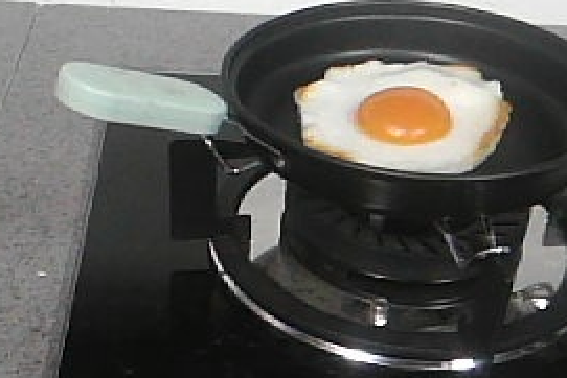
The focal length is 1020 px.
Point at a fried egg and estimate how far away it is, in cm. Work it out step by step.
Pixel: (396, 115)
Endpoints: (299, 112), (506, 120)
Span in pixels = √((506 − 299)² + (120 − 112)²) = 207 px
Real span ≈ 8.8 cm
Depth = focal length × real span ÷ span in pixels = 1020 × 8.8 ÷ 207 = 43.4 cm
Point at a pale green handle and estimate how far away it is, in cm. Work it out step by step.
Pixel: (99, 90)
Endpoints: (56, 84), (227, 114)
Span in pixels = √((227 − 56)² + (114 − 84)²) = 174 px
Real span ≈ 6.4 cm
Depth = focal length × real span ÷ span in pixels = 1020 × 6.4 ÷ 174 = 37.5 cm
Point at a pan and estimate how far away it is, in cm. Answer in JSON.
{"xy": [563, 99], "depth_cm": 44.8}
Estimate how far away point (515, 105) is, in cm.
46.0
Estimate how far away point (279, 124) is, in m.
0.441
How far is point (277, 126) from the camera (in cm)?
43.9
